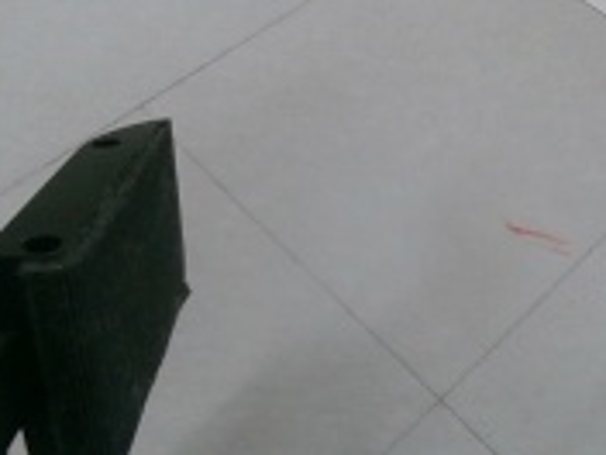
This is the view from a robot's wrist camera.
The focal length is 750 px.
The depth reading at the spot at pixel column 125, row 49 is 18.0 centimetres.
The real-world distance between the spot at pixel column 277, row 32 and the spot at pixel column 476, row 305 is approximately 8.3 centimetres.
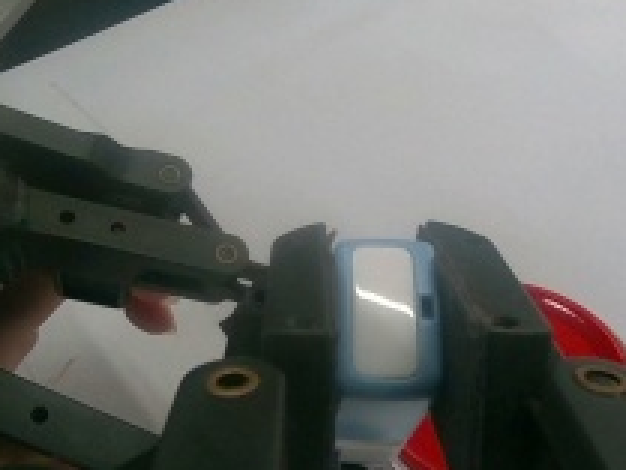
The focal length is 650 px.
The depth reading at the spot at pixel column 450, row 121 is 31.7 centimetres.
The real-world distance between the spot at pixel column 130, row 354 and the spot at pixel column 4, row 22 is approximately 17.1 centimetres.
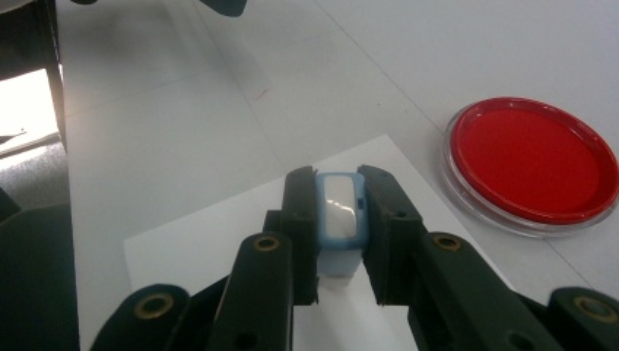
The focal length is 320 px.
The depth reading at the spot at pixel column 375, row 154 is 17.6 centimetres.
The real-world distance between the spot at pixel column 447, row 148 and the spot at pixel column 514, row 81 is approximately 8.9 centimetres.
